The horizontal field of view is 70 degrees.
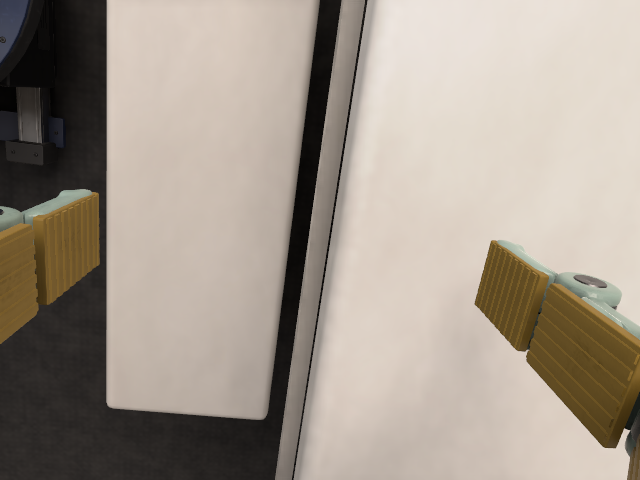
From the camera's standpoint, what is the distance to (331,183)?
294 mm

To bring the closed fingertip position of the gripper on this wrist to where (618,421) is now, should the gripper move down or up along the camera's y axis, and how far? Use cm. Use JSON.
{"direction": "down", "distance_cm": 4.4}

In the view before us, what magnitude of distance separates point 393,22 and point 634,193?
0.541 feet

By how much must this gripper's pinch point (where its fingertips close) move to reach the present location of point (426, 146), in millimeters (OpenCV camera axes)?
(66, -55, 41)

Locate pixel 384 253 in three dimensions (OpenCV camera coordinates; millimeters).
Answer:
(37, 8, 258)

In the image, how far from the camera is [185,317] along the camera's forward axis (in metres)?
0.525

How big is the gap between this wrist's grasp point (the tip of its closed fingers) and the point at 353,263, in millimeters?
66

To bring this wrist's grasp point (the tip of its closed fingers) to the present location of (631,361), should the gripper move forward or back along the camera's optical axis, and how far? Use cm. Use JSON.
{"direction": "back", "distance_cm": 7.9}

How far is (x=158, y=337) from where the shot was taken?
531 millimetres

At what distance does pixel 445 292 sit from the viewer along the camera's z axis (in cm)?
26.7

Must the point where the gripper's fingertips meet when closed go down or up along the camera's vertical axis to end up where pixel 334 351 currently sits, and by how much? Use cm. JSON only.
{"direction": "down", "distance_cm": 6.2}

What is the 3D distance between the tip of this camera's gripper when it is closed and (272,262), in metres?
0.314

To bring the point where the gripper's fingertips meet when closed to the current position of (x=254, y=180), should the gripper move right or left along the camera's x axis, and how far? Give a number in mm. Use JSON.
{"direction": "left", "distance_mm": 60}

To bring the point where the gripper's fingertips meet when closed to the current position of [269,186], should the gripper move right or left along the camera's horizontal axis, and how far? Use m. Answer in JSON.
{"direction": "left", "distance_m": 0.044}

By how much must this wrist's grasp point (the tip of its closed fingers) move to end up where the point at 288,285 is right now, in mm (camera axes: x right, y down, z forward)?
(-64, 100, 861)

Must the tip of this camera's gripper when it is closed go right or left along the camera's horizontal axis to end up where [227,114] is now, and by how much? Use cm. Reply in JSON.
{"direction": "left", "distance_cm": 8.4}

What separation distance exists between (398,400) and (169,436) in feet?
3.495

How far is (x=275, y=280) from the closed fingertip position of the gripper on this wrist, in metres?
0.323

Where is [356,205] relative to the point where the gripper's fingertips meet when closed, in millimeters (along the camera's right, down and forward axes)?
(30, -25, 50)

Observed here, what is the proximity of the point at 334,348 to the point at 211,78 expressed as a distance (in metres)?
0.306
